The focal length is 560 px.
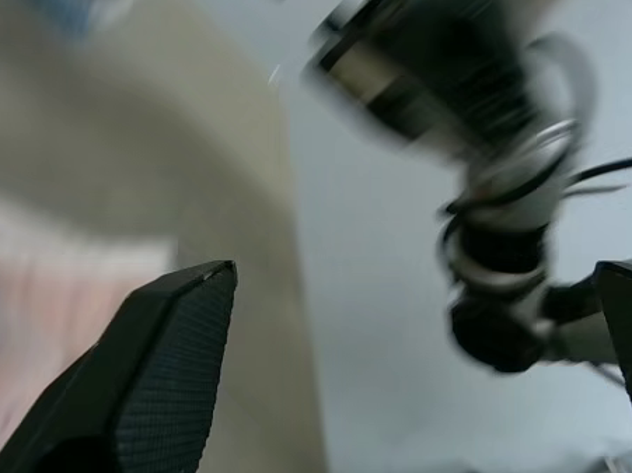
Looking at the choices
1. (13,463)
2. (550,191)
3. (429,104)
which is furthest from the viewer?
(550,191)

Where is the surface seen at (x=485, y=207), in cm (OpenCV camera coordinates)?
(9.5, -1.6, 30.3)

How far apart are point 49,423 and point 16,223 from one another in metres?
0.19

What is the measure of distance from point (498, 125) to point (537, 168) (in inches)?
3.45

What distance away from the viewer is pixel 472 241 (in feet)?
1.09

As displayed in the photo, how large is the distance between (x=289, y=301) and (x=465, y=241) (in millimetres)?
127

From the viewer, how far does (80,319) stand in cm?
22.2

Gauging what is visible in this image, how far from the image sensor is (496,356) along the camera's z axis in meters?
0.38

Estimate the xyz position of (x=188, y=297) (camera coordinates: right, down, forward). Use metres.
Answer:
(-0.018, 0.009, 0.081)

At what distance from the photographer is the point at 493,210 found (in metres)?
0.30

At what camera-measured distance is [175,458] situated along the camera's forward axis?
0.244ft

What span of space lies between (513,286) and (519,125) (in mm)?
167

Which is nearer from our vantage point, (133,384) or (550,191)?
(133,384)

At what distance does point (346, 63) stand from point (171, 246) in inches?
6.39

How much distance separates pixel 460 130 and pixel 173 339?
0.15m

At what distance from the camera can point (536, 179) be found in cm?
27.4

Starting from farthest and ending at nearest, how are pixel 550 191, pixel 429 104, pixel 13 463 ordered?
1. pixel 550 191
2. pixel 429 104
3. pixel 13 463

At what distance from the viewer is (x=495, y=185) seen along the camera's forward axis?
28.3cm

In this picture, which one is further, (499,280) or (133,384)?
(499,280)

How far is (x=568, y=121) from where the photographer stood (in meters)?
0.26

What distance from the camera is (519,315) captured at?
358 mm

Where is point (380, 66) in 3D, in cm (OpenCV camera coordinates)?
(2.2, -5.7, 18.4)

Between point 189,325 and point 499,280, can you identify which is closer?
point 189,325
